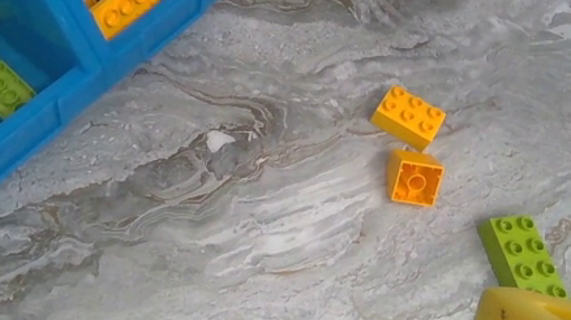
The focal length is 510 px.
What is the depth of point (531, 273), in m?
0.338
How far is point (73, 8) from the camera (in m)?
0.340
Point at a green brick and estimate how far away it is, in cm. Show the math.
Position in the image: (520, 259)
Opposite edges: (494, 273), (546, 249)
Apparent size = √((546 - 494)² + (273 - 249)²) = 57 px
Actual size ≈ 3.8 cm
Depth = focal length × actual size / apparent size = 510 × 3.8 / 57 = 34.0 cm
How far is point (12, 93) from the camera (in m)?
0.398
